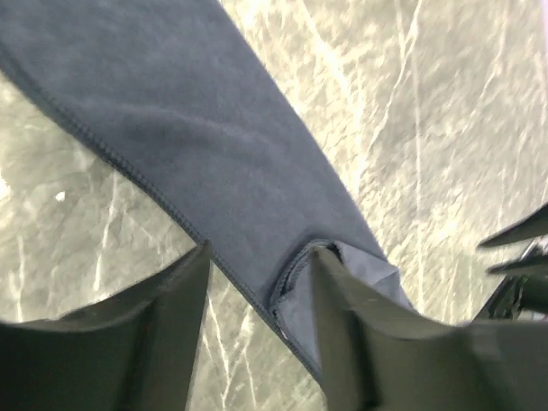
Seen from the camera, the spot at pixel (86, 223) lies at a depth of 0.23 m.
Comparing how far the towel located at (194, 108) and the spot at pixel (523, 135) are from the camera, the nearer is the towel located at (194, 108).
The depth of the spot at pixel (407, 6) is 0.41 m.
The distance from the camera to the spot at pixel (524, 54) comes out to 0.58 m.
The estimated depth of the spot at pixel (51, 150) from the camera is 0.22 m.
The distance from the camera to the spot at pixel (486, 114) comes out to 0.52 m.
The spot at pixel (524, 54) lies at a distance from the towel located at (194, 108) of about 0.59 m.
